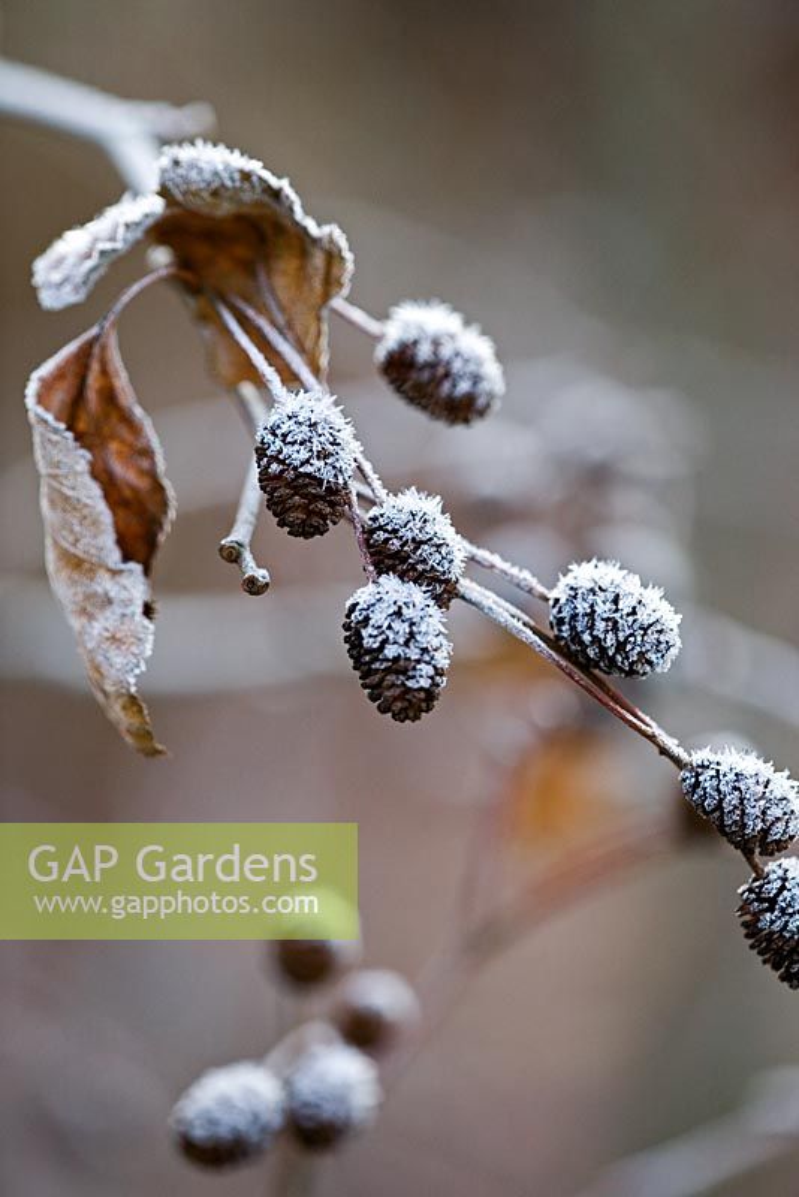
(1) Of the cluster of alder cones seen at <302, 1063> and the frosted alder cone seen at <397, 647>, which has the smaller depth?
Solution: the frosted alder cone
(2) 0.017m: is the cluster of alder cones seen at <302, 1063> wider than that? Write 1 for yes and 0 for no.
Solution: 1
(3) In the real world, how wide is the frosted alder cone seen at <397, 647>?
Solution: 0.010m
